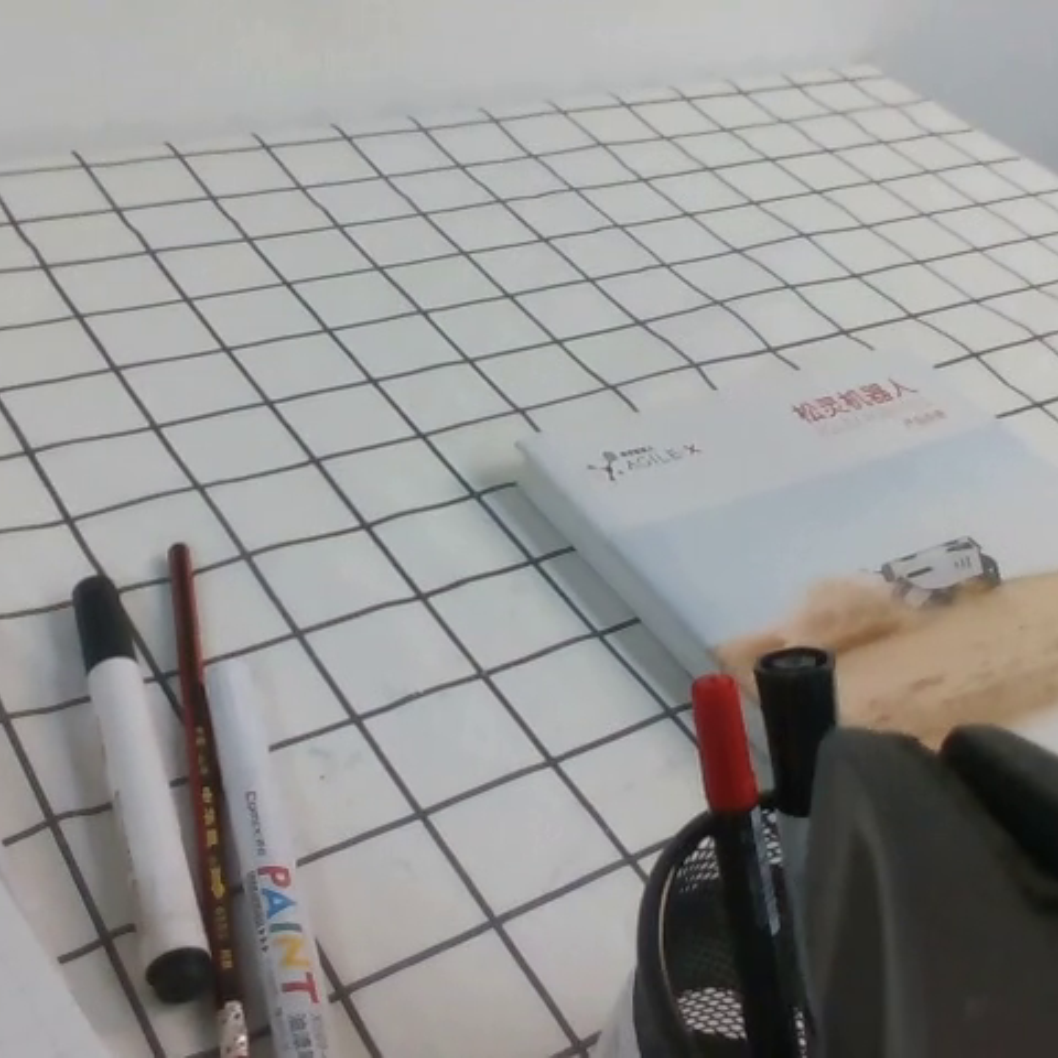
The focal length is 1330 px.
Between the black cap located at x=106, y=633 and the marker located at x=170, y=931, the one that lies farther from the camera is the black cap.
